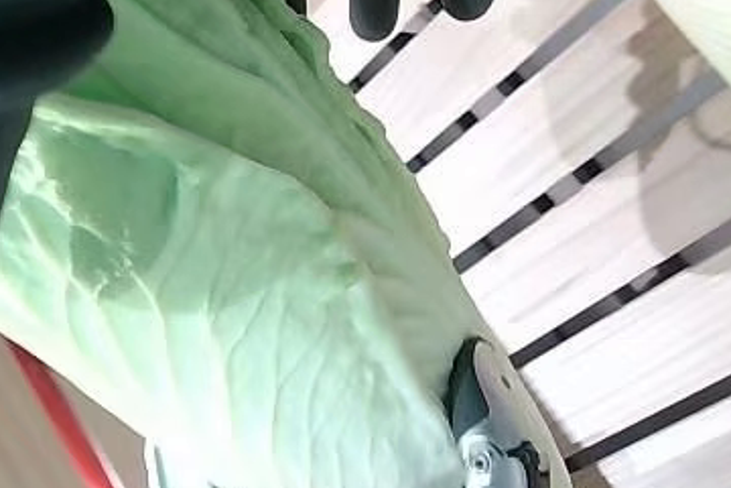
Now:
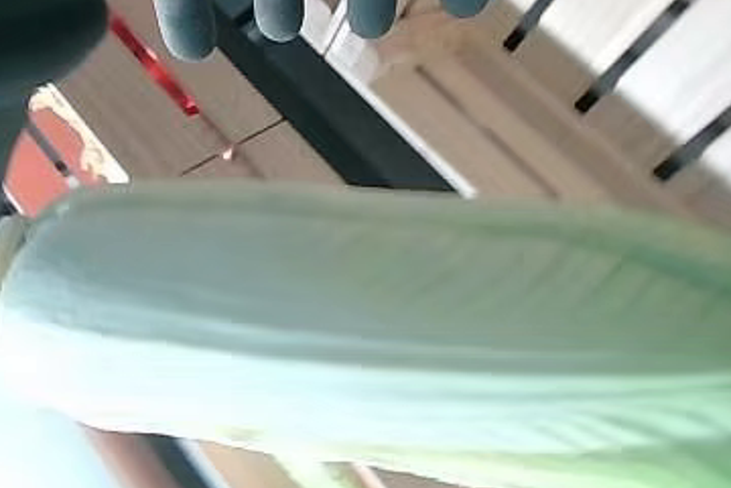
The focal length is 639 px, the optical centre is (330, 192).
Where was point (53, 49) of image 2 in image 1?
on the gripper
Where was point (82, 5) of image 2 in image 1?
on the gripper
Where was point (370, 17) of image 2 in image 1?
on the gripper
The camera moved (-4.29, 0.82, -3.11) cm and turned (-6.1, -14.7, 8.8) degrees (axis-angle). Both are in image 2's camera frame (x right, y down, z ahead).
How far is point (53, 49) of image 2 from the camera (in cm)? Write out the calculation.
Same point in image 1: it moves with the camera, so can't triangulate
Depth ≈ 6.0 cm
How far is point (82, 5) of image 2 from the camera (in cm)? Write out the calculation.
Same point in image 1: it moves with the camera, so can't triangulate
Depth ≈ 6.2 cm
